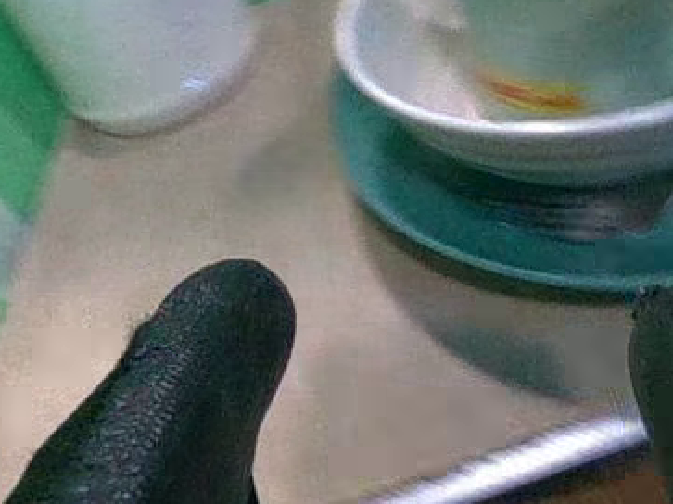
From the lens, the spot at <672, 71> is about 20.7 centimetres away.
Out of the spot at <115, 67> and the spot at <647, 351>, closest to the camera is the spot at <647, 351>.
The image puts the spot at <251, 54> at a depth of 37.3 centimetres.
